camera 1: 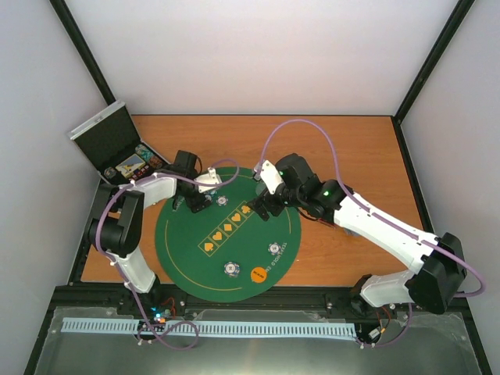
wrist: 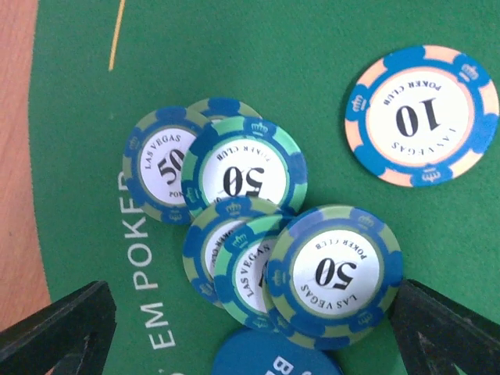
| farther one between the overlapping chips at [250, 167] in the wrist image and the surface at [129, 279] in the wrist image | the surface at [129, 279] in the wrist image |
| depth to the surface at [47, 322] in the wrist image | 6.6 centimetres |
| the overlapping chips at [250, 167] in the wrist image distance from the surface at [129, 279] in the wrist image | 6.8 centimetres |
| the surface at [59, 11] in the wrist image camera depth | 11.8 centimetres |
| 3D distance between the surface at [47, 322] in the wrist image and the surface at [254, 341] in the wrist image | 6.6 centimetres |
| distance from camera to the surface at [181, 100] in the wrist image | 10.8 centimetres |
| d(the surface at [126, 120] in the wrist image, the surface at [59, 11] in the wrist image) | 5.1 centimetres |
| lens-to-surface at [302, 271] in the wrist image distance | 8.6 centimetres |
